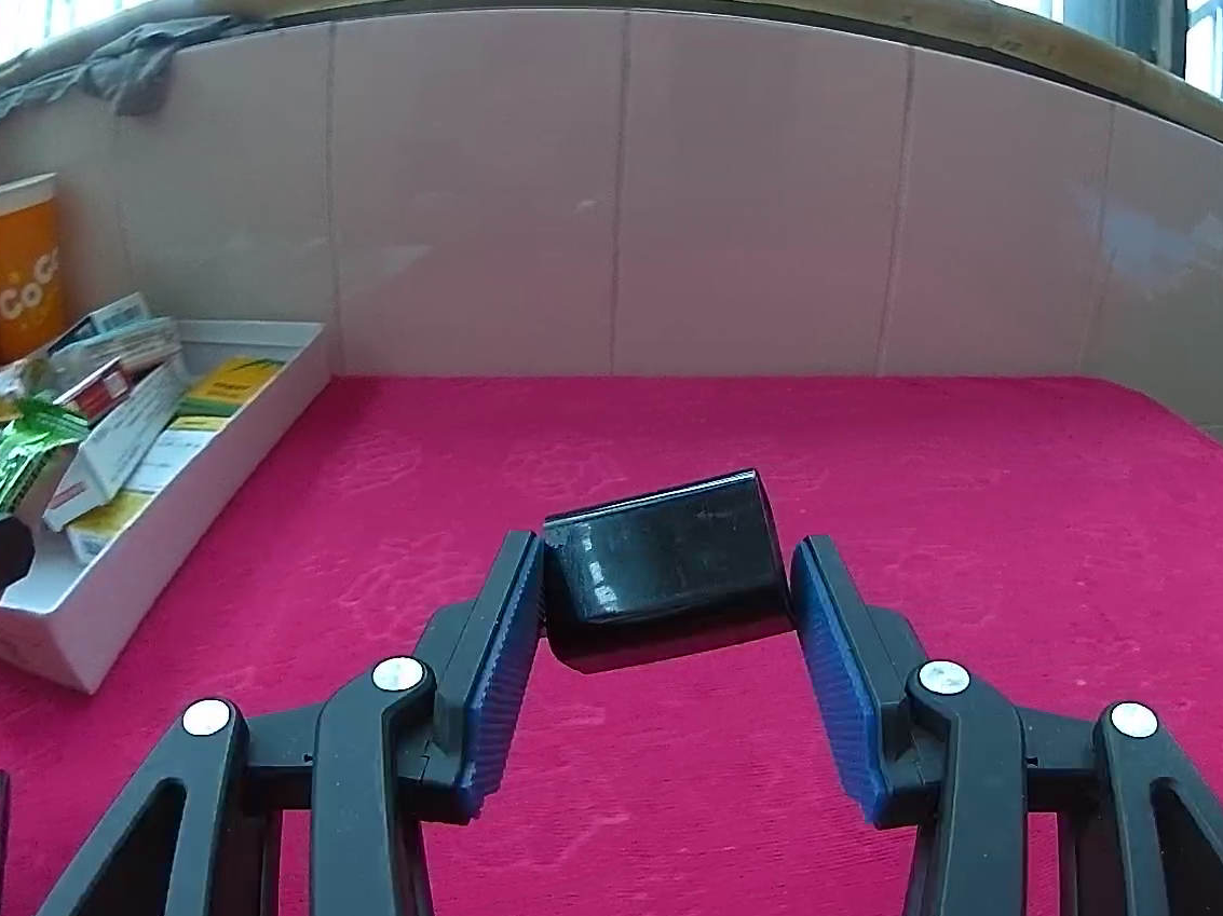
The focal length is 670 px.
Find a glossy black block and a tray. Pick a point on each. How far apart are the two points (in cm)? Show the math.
Glossy black block: at (665, 564), depth ≈ 11.0 cm
Tray: at (168, 564), depth ≈ 22.0 cm
Offset across the image ≈ 21.8 cm
Depth offset = 22.0 − 11.0 = 11.0 cm
Straight-line distance = √(offset across the image² + depth offset²) = √(21.8² + 11.0²) = 24.4 cm
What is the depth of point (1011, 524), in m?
0.302
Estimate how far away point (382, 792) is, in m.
0.054
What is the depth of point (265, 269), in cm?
40.3
